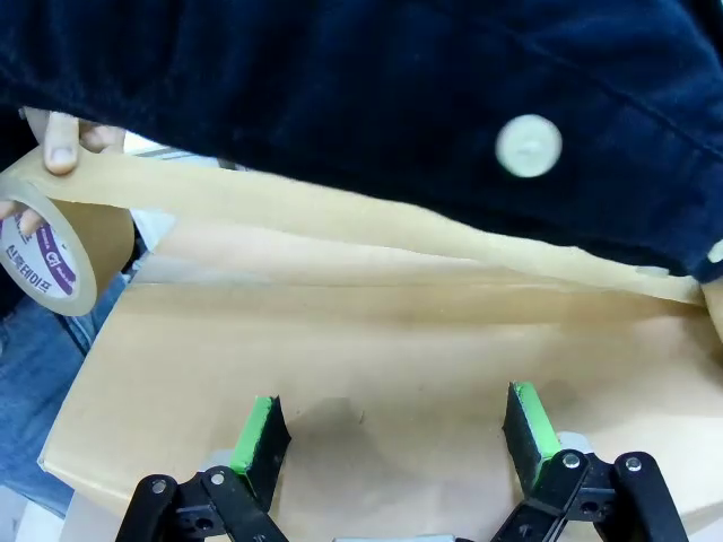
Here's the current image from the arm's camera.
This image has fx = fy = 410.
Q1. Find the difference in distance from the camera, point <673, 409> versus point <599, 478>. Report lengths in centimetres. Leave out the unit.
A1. 5.9

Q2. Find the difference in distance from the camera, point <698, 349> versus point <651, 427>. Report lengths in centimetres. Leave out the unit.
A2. 2.2

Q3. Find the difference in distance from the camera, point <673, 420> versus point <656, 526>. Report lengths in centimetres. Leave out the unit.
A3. 8.0

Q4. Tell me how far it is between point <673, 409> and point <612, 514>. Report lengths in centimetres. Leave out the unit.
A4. 10.4

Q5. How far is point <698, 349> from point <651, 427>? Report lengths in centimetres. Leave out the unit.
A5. 6.2

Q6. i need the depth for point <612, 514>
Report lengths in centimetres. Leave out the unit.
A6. 7.7

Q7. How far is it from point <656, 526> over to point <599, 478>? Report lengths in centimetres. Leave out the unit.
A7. 2.5

